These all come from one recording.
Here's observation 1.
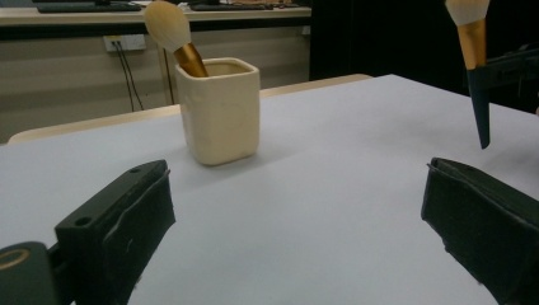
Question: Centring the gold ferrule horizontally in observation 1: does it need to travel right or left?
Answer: Left.

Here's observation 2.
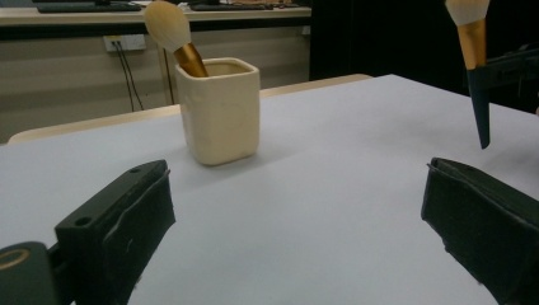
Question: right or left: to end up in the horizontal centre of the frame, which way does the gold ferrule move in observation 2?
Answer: Left.

